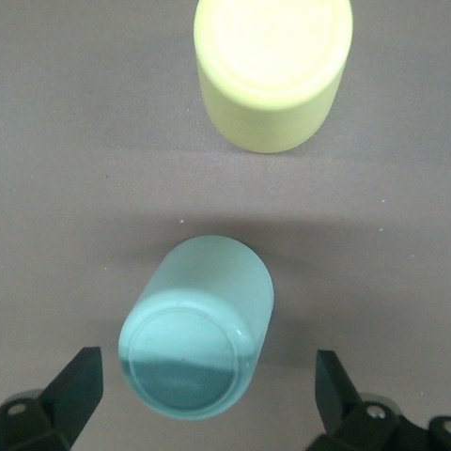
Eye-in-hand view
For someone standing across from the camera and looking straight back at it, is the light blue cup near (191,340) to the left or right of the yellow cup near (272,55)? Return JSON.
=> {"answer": "right"}
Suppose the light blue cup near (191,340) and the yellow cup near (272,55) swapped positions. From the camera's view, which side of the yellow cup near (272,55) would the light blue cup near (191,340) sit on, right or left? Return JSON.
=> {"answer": "right"}
